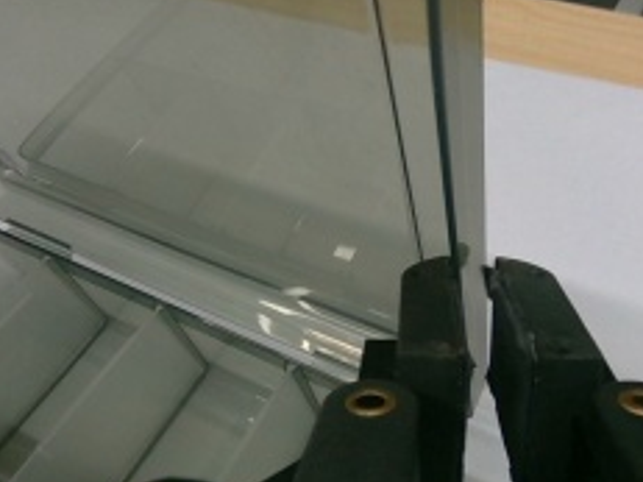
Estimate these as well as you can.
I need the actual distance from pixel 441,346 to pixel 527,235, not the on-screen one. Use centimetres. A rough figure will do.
17cm
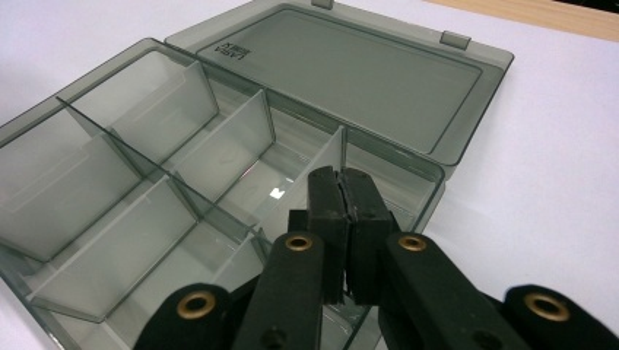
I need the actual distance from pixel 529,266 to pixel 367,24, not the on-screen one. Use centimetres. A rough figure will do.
21cm
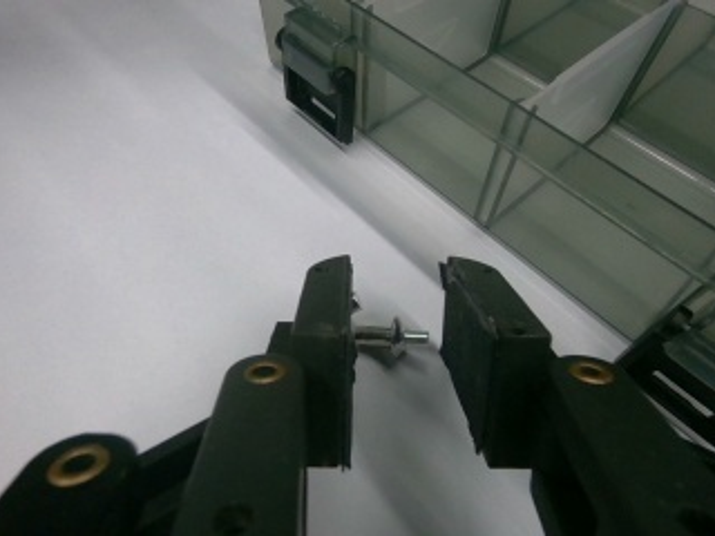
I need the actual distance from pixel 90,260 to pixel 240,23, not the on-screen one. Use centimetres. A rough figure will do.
11cm
